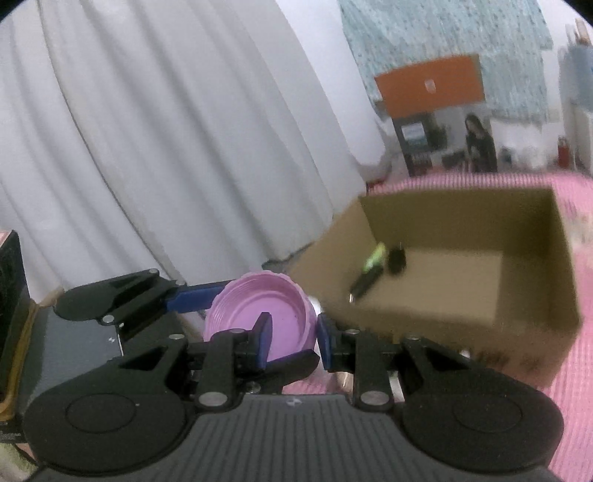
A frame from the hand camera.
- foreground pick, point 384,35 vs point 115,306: point 115,306
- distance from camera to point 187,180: 106.6 centimeters
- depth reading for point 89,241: 80.0 centimeters
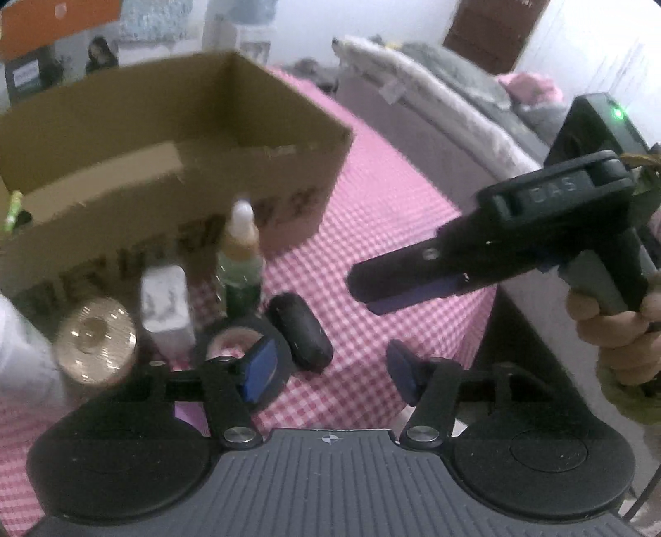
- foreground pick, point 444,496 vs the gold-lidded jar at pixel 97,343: point 444,496
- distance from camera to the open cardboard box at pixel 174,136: 30.3 centimeters
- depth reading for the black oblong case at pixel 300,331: 16.2 centimeters
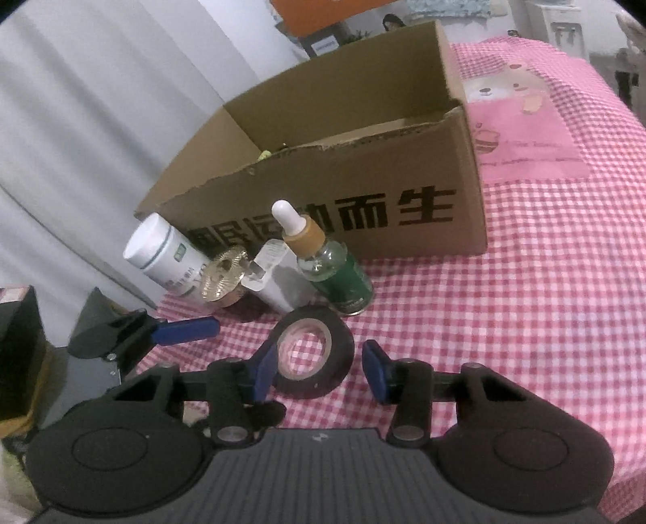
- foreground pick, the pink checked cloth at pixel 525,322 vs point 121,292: the pink checked cloth at pixel 525,322
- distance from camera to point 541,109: 21.2 centimeters
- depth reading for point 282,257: 20.5 centimeters
